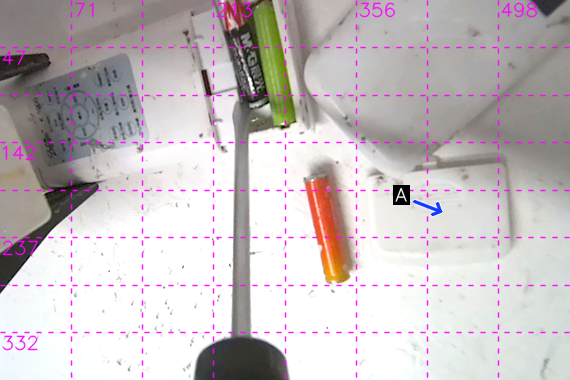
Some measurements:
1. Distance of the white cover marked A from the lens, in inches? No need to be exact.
6 in.
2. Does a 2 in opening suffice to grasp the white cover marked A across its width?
Yep.
